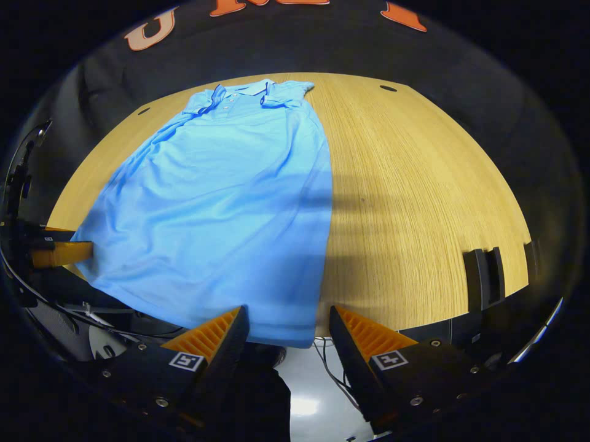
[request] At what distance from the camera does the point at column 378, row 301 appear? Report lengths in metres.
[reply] Approximately 0.139 metres
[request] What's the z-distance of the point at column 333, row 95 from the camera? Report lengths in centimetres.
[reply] Approximately 34.7 centimetres
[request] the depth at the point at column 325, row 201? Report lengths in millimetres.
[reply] Approximately 186 millimetres
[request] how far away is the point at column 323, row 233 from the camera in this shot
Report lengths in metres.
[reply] Approximately 0.168 metres
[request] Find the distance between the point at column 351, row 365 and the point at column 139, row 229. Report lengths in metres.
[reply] Approximately 0.238 metres
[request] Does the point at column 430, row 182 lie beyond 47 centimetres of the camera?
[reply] No
